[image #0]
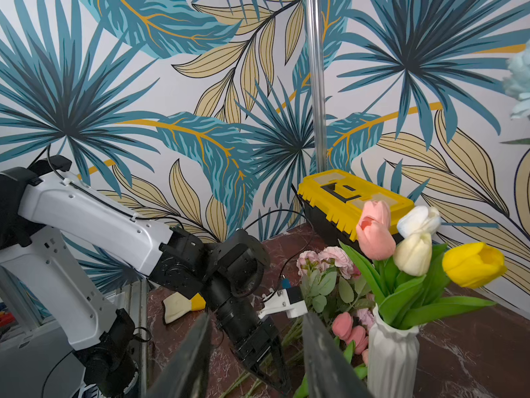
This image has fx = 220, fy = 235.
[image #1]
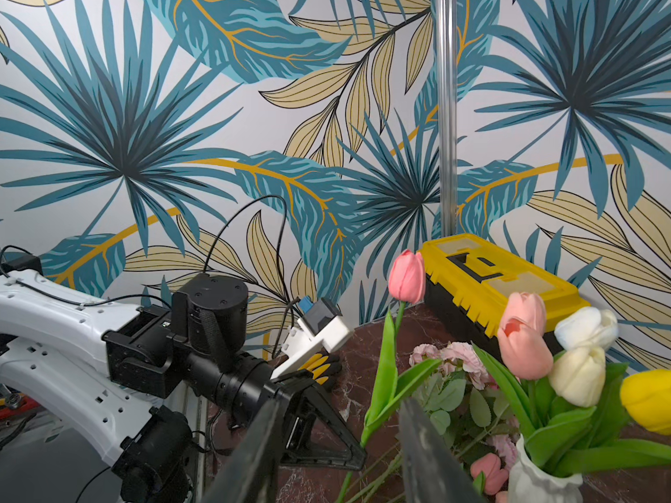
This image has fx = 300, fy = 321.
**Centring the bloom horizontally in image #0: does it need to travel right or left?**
left

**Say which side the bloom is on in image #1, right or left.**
right

